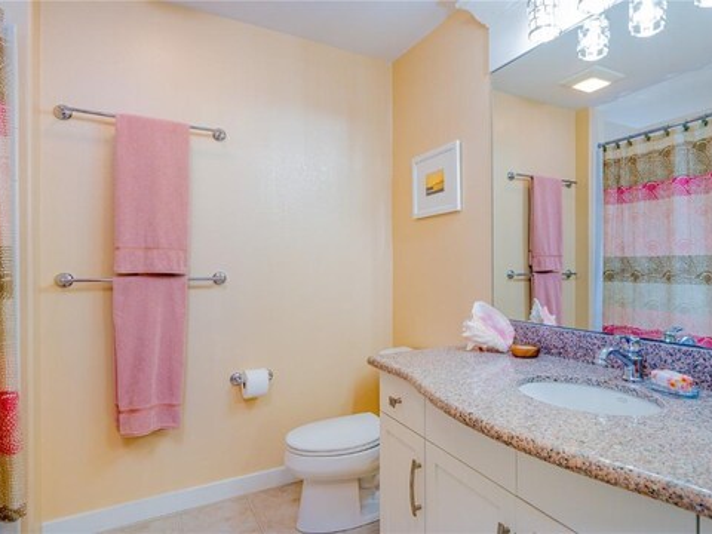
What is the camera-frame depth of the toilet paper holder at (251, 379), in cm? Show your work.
Opposite edges: (229, 379), (272, 377)
Real size across the line of sight ≈ 21.7 cm
Size in pixels = √((272 − 229)² + (379 − 377)²) = 43 px
Focal length ≈ 410 px
Distance = focal length × real size / size in pixels = 410 × 21.7 / 43 = 206.9 cm
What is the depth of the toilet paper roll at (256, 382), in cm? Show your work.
Opposite edges: (256, 368), (256, 399)
Real size across the line of sight ≈ 15.0 cm
Size in pixels = 399 − 368 = 31 px
Distance = focal length × real size / size in pixels = 410 × 15.0 / 31 = 198.4 cm
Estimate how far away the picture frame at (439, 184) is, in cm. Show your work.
Opposite edges: (436, 148), (437, 215)
Real size across the line of sight ≈ 34.6 cm
Size in pixels = √((437 − 436)² + (215 − 148)²) = 67 px
Distance = focal length × real size / size in pixels = 410 × 34.6 / 67 = 211.7 cm
